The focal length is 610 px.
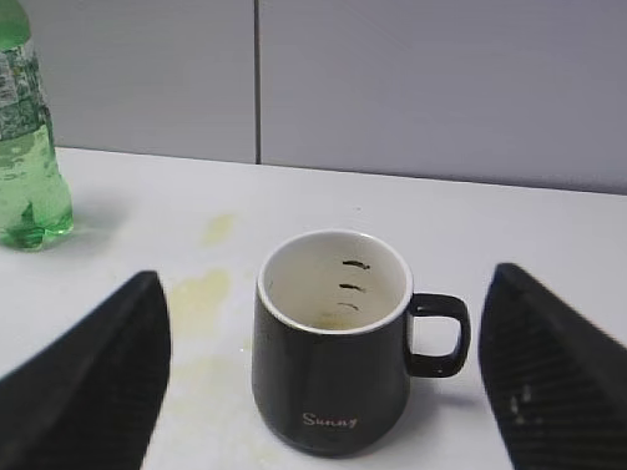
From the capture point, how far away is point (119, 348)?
96 millimetres

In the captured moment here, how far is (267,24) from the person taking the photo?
48.5 cm

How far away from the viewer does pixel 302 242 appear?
0.337 meters

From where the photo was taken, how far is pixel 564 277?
44.0 centimetres

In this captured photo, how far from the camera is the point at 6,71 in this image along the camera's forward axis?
0.379 m

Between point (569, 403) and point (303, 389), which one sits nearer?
point (569, 403)

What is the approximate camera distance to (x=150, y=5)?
19.25 inches

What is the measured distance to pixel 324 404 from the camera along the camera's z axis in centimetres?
30.4

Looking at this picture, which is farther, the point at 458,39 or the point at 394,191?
the point at 394,191

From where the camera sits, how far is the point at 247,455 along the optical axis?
329 mm

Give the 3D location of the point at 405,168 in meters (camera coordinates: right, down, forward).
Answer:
(0.084, -0.060, 0.551)

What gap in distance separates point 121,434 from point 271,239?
37.3 centimetres

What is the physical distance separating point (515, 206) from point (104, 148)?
377 millimetres

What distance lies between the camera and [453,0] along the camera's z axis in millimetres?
455

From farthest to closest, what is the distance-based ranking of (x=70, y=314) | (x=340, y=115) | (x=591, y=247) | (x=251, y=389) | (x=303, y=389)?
(x=340, y=115), (x=591, y=247), (x=70, y=314), (x=251, y=389), (x=303, y=389)

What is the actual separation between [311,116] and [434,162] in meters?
0.118

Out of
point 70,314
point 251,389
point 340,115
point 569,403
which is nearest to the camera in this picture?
point 569,403

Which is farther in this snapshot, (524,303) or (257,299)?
(257,299)

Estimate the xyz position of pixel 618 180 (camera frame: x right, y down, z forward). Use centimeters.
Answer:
(26.8, -4.8, 53.0)

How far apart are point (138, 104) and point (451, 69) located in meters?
0.275

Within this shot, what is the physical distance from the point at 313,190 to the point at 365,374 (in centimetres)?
25.7

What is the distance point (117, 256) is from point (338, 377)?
22.9 centimetres

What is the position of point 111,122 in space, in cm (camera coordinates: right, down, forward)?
(-18.4, -10.3, 56.1)
